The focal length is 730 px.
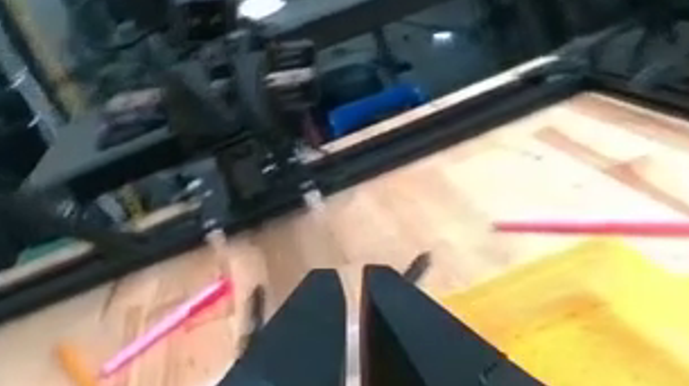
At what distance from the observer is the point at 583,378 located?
37.9cm

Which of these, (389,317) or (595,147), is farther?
(595,147)

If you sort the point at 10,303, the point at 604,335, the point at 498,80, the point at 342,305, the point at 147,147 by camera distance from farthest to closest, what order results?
the point at 147,147 → the point at 498,80 → the point at 10,303 → the point at 604,335 → the point at 342,305

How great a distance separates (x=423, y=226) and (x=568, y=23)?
2136 mm

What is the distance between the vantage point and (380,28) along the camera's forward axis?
1.081 metres

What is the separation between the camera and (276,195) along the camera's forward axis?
0.759 metres

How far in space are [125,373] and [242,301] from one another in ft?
0.358

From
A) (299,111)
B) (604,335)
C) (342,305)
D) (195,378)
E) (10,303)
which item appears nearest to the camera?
(342,305)

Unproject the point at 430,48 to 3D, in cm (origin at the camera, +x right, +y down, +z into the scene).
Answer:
(39.0, -67.4, 343.8)

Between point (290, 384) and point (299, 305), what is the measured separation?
2.1 cm

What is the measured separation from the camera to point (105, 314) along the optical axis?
2.190 ft

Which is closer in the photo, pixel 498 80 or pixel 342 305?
pixel 342 305

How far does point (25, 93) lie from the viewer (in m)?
3.531

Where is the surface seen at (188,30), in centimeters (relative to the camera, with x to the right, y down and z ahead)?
(-12.8, -13.3, 58.6)

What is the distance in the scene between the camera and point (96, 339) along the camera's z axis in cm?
62.6

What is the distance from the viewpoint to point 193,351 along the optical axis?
55.1cm

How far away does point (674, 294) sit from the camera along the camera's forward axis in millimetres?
388

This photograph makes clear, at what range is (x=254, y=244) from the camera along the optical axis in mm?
710

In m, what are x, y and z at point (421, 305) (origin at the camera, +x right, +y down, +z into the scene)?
(0.009, 0.014, 0.090)

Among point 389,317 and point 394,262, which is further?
point 394,262

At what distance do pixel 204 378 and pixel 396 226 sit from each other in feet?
0.699

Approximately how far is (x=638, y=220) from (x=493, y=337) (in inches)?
5.92

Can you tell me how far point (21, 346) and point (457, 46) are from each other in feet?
9.881
